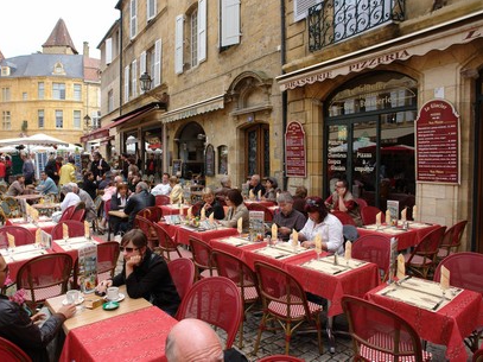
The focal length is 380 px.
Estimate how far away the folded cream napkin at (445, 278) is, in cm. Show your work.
Endpoints: (444, 265), (443, 289)
Actual size ≈ 20.0 cm
Apparent size = √((444 − 443)² + (289 − 265)²) = 24 px
Depth = focal length × actual size / apparent size = 380 × 20.0 / 24 = 316.7 cm
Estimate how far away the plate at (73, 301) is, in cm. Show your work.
Endpoints: (61, 301), (84, 301)
Actual size ≈ 17.9 cm
Apparent size = 84 − 61 = 23 px
Depth = focal length × actual size / apparent size = 380 × 17.9 / 23 = 295.7 cm
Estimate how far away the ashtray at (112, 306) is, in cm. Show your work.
Endpoints: (102, 306), (119, 304)
Actual size ≈ 13.1 cm
Apparent size = √((119 − 102)² + (306 − 304)²) = 17 px
Depth = focal length × actual size / apparent size = 380 × 13.1 / 17 = 292.8 cm
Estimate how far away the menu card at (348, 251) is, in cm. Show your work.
Endpoints: (348, 240), (347, 259)
Actual size ≈ 20.4 cm
Apparent size = √((348 − 347)² + (259 − 240)²) = 19 px
Depth = focal length × actual size / apparent size = 380 × 20.4 / 19 = 408.0 cm
